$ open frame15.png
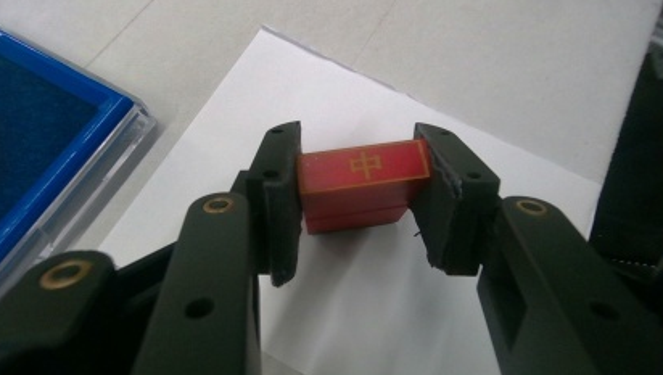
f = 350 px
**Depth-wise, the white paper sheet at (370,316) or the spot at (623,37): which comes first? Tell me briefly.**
The white paper sheet at (370,316) sits closer.

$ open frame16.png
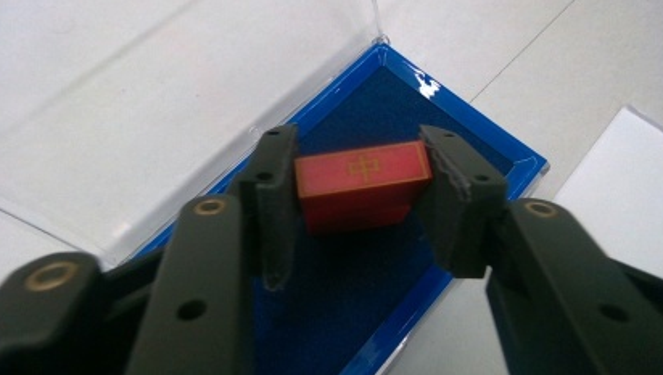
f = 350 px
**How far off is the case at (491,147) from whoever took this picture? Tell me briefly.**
It's roughly 13.4 centimetres from the lens.

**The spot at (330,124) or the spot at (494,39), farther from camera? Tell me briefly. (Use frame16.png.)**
The spot at (494,39) is the farther one.

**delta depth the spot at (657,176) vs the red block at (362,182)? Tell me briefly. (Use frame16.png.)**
6.6 centimetres, approximately.

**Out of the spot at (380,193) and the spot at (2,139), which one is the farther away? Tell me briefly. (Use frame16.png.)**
The spot at (2,139) is further away.

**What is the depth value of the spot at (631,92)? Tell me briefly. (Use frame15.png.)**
The depth is 14.7 centimetres.

